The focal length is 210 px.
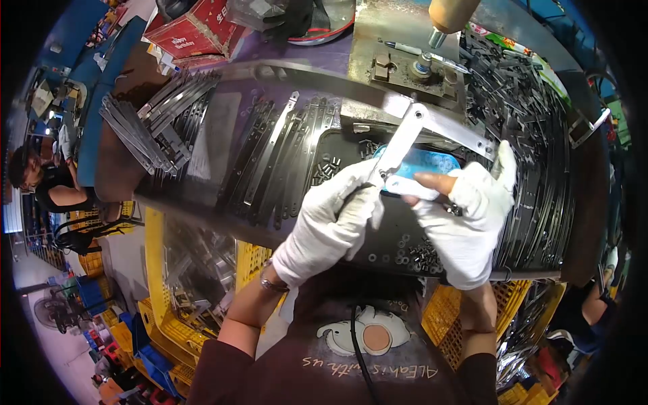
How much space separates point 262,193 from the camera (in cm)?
38.7

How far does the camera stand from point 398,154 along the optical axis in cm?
14.5

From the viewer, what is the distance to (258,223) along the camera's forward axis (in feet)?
1.30

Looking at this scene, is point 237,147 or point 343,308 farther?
point 237,147

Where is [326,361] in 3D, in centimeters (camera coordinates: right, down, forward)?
(0.7, 18.7, 18.3)

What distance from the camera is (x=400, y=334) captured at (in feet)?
0.74

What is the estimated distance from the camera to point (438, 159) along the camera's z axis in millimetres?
281

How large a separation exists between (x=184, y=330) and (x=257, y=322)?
2.298 feet

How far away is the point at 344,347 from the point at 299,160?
31.2 centimetres

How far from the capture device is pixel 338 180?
166 mm

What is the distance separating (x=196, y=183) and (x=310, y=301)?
35.3cm

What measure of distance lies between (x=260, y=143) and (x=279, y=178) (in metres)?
0.08

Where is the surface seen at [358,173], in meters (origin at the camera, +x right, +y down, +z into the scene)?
(0.029, -0.019, 0.158)

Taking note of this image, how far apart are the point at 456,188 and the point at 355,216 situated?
0.08 metres

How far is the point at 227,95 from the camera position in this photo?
403 mm

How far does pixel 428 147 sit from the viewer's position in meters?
0.28

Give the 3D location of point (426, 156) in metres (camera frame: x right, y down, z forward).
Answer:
(0.163, -0.064, 0.287)

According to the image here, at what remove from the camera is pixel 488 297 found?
176 millimetres

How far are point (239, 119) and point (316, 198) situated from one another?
333 mm
